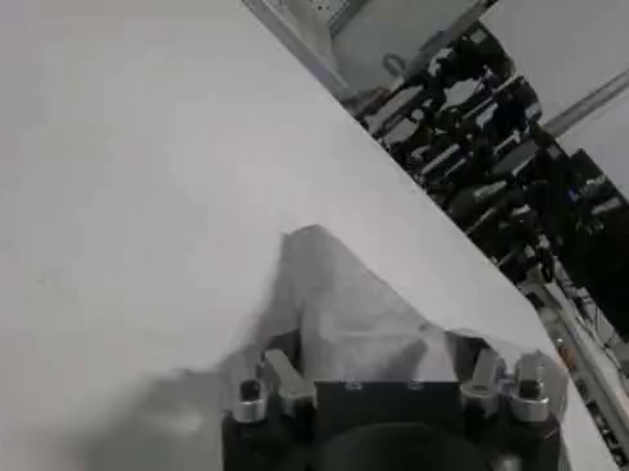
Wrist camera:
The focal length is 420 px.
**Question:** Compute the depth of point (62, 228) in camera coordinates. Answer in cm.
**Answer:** about 16.3 centimeters

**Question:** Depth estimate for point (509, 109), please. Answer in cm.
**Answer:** about 123.2 centimeters

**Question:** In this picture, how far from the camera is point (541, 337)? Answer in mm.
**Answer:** about 765 millimeters

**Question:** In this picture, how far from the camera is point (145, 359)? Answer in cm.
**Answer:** about 15.7 centimeters

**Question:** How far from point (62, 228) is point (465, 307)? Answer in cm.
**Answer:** about 44.0 centimeters

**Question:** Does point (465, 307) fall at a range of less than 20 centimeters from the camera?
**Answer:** nope

